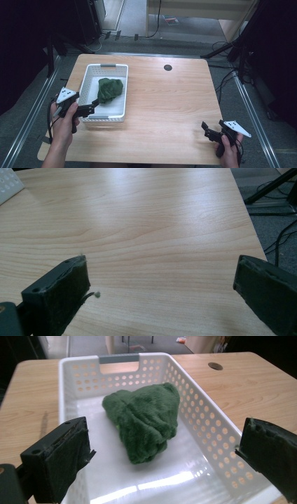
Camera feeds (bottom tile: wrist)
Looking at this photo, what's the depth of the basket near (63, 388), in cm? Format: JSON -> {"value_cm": 20.7}
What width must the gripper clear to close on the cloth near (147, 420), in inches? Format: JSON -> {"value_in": 4.2}
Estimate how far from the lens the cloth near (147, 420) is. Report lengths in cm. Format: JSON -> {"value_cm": 19.7}
